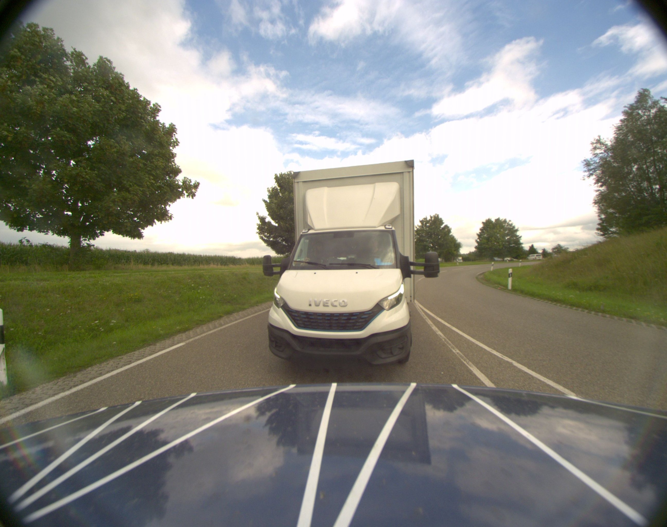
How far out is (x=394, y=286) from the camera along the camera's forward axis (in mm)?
3181

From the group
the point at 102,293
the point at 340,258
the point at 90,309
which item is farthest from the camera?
the point at 102,293

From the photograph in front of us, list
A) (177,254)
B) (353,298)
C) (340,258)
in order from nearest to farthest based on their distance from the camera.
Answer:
(353,298)
(340,258)
(177,254)

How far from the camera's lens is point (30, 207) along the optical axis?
9.29m

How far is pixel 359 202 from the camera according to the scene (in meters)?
4.48

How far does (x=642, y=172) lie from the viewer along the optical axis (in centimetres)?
1523

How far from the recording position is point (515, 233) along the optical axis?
55.9m

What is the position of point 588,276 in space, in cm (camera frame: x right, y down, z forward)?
(1395, 58, 1287)

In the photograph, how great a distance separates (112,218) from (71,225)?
1.56 meters

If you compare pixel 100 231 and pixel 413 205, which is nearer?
pixel 413 205

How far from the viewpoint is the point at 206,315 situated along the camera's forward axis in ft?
24.8

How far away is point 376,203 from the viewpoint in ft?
14.2

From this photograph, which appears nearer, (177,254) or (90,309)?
(90,309)

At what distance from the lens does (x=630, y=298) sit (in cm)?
938

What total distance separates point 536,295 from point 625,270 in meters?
5.09

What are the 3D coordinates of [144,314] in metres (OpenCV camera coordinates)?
(-5.59, 1.40, 6.87)

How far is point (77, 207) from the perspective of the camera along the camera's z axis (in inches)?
460

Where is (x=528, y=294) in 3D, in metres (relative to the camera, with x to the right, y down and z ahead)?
(8.97, 1.33, 10.84)

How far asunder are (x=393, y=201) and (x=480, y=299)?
799cm

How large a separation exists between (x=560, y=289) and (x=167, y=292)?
18754 mm

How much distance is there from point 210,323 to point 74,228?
11143 mm

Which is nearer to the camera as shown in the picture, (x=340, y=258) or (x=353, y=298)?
(x=353, y=298)

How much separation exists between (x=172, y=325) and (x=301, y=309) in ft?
17.0
